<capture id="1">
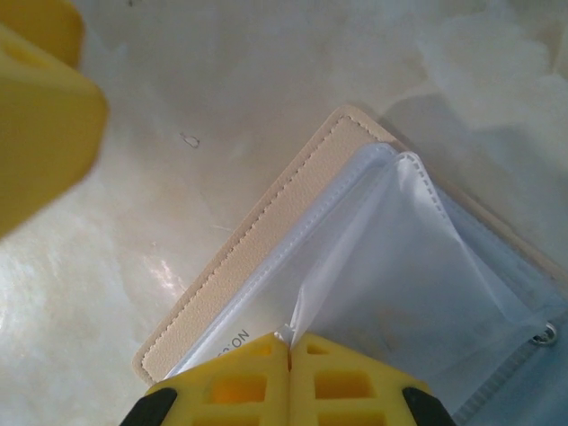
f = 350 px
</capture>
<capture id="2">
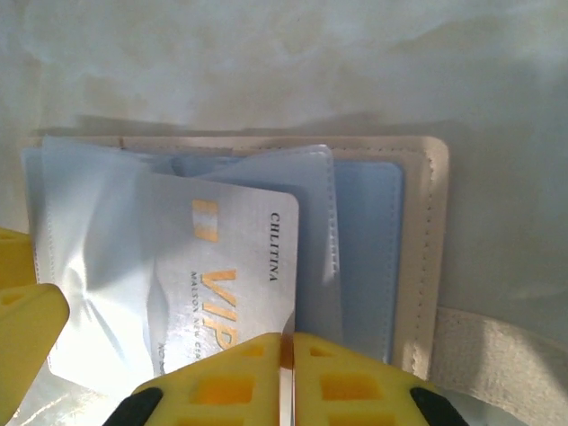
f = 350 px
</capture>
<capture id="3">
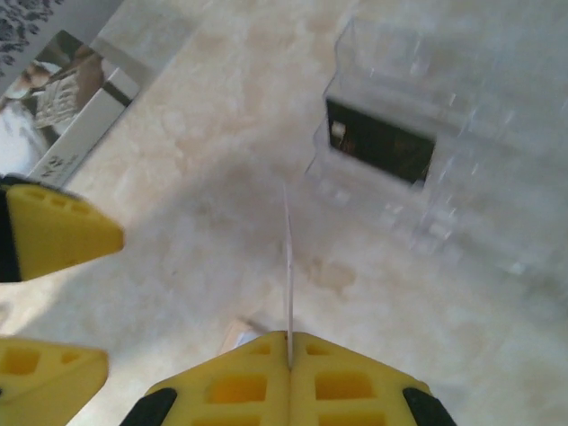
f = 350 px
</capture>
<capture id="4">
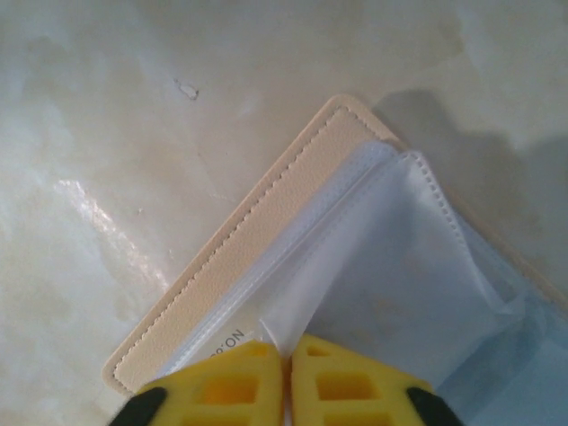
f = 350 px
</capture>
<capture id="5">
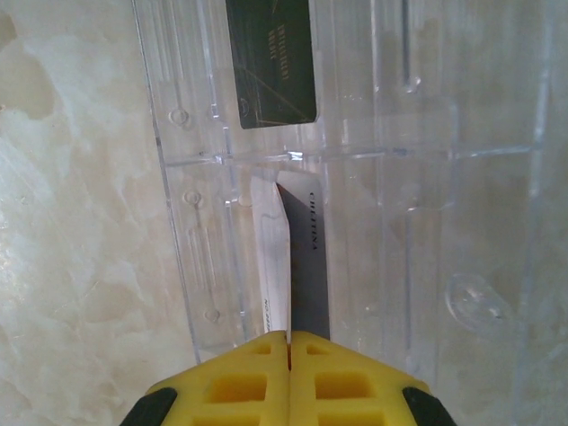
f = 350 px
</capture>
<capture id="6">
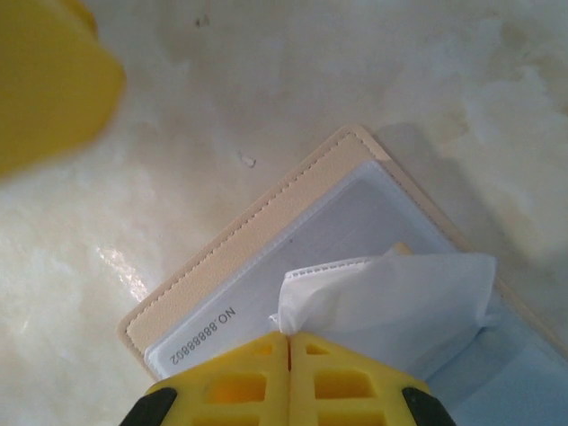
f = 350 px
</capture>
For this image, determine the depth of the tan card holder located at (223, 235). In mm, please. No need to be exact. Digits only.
122
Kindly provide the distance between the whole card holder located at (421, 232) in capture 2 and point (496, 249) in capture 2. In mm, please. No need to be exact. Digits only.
17
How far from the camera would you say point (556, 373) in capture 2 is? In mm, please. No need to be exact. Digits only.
80
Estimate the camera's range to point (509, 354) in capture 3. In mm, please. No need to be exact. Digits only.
228
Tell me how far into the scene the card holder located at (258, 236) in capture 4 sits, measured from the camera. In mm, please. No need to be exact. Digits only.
101
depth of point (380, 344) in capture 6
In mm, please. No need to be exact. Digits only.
110
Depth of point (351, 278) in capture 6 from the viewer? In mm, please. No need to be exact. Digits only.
113
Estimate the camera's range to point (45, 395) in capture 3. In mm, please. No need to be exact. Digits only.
109
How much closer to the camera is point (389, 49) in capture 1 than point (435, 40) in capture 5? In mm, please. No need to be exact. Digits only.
63
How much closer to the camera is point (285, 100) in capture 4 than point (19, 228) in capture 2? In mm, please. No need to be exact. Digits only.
60
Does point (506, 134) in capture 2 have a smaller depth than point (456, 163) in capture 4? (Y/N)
Y
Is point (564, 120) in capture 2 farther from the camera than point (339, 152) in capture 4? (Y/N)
N
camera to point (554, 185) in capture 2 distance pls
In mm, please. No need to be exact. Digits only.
76
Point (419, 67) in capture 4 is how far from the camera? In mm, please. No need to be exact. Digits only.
97
